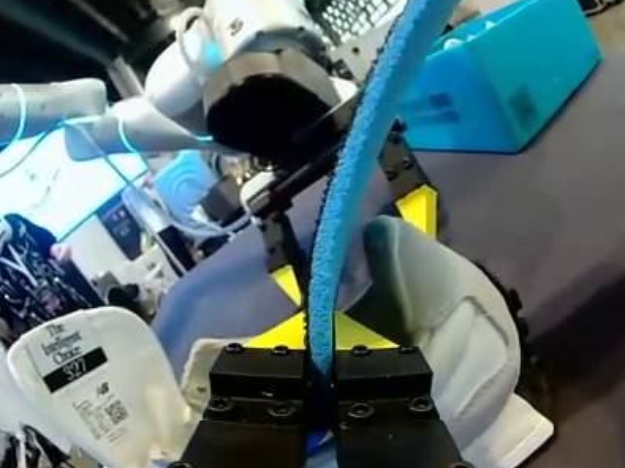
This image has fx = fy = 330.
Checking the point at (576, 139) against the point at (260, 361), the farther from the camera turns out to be the point at (576, 139).
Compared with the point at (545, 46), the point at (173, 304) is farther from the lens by 39.8 centimeters.
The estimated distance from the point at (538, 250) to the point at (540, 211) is 4.9 centimeters.
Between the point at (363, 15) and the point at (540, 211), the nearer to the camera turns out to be the point at (540, 211).
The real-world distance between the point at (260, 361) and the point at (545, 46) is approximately 46.3 centimeters.
